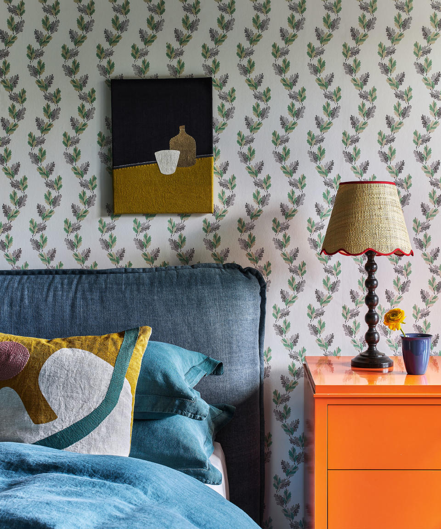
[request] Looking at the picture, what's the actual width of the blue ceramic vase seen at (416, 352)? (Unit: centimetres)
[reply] Approx. 7.2 centimetres.
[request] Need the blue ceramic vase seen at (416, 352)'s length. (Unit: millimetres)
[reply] Approx. 108 millimetres.
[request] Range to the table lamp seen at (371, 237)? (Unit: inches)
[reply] Approx. 72.5 inches.
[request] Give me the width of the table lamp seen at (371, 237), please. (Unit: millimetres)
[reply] Approx. 239 millimetres.
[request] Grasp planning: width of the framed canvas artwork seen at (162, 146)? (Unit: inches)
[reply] Approx. 12.1 inches.
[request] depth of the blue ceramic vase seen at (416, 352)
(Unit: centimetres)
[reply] Approx. 183.1 centimetres.
